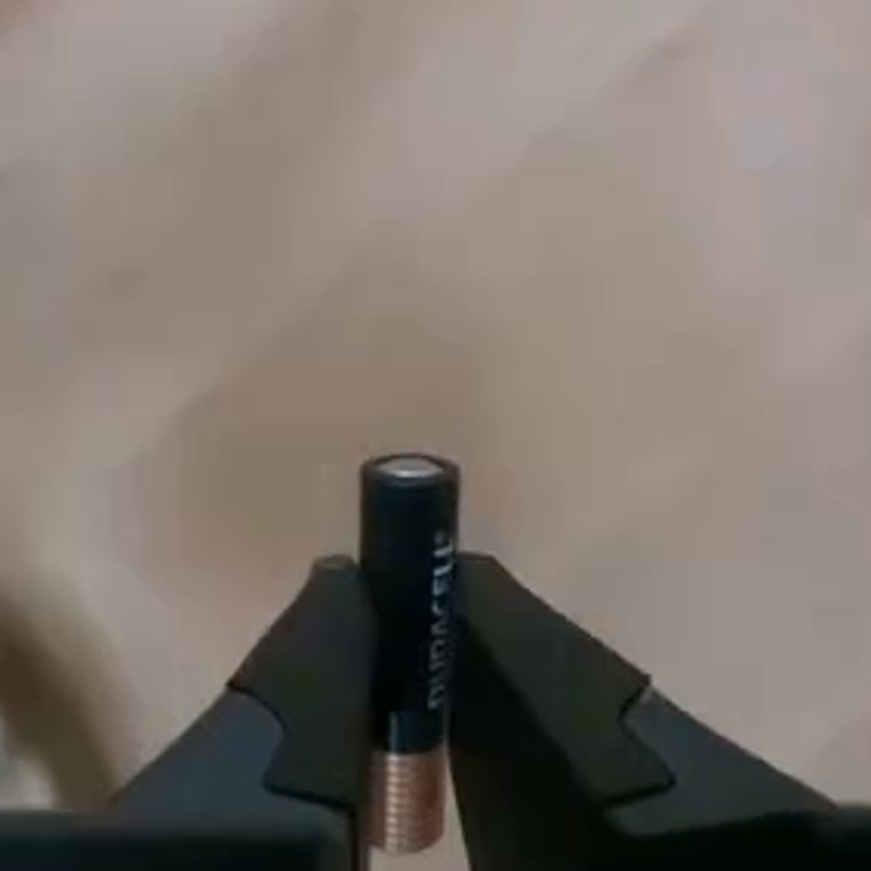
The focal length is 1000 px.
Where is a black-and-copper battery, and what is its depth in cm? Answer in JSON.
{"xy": [404, 478], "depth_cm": 9.1}
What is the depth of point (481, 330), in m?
0.12
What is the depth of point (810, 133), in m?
0.12
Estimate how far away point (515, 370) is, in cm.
12.0
